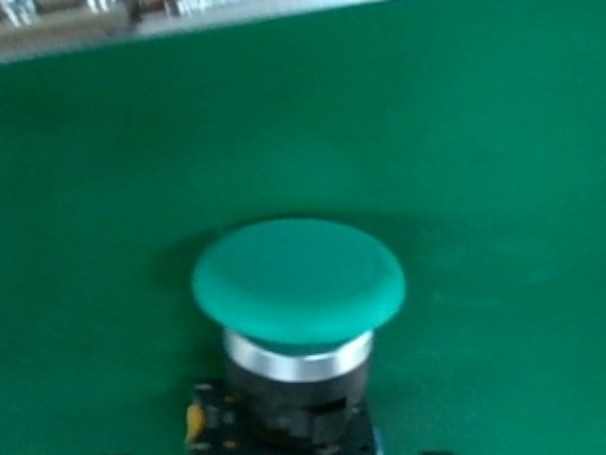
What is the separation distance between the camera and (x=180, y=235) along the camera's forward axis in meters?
0.154

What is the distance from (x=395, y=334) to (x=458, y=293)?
1.6 cm

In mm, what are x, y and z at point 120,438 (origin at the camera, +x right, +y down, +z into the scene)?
(-41, 47, 173)

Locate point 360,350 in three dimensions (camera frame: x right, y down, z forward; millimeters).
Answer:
(12, 25, 152)

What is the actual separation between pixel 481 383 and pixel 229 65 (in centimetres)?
9.3

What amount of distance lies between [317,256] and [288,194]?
0.046 feet

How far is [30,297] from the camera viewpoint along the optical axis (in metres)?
0.157

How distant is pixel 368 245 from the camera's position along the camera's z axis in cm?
15.3

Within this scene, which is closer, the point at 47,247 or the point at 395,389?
the point at 47,247

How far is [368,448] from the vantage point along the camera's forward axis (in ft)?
0.524

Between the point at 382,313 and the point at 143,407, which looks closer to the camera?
the point at 382,313

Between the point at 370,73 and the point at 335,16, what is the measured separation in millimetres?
13

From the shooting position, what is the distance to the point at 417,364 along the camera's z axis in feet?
0.562

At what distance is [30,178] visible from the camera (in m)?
0.147

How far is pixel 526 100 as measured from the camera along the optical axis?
149 millimetres

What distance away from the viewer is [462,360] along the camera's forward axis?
172mm

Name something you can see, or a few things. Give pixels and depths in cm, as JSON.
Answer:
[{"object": "green button", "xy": [300, 276], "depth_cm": 14.7}]
